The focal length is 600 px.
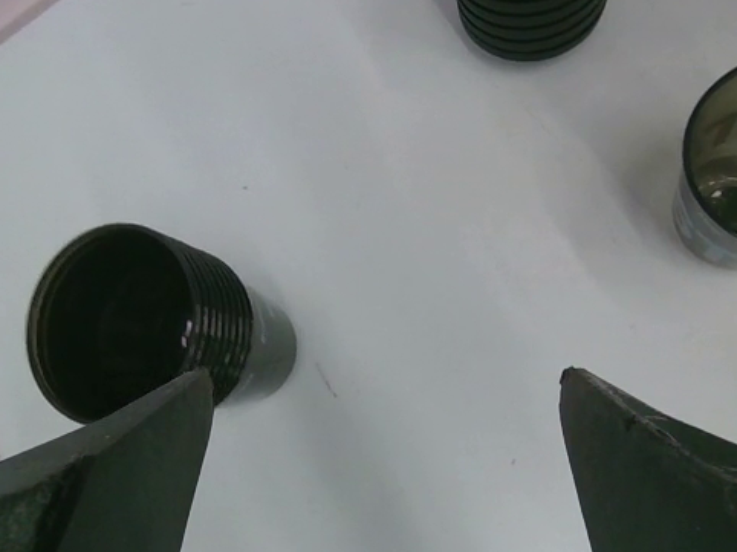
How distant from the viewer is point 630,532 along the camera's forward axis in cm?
10.2

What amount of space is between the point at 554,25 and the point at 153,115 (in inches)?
11.28

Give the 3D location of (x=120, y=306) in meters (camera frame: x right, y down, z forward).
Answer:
(-0.129, 0.016, 0.313)

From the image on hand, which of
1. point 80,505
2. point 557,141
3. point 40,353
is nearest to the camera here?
point 80,505

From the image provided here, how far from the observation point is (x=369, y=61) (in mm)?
411

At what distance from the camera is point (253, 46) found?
440mm

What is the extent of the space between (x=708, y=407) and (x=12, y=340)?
466mm

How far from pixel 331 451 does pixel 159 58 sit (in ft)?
1.041

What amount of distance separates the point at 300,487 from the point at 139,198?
236mm

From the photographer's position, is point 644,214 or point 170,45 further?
point 170,45

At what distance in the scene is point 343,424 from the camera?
0.362 meters

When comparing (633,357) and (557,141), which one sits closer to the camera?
(633,357)

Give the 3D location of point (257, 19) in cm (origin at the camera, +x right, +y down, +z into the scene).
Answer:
(-8.0, -18.5, 44.5)

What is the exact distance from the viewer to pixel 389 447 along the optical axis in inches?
13.82

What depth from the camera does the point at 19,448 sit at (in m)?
0.424

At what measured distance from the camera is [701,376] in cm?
31.3

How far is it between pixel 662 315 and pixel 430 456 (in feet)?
0.505

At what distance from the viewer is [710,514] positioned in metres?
0.076

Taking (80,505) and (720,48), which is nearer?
(80,505)

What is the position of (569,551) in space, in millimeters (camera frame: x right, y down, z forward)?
(110, 150, 312)

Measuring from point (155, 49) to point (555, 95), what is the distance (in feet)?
0.978

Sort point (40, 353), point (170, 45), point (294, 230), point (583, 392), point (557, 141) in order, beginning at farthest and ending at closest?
point (170, 45)
point (294, 230)
point (557, 141)
point (40, 353)
point (583, 392)

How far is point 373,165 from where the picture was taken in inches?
15.47
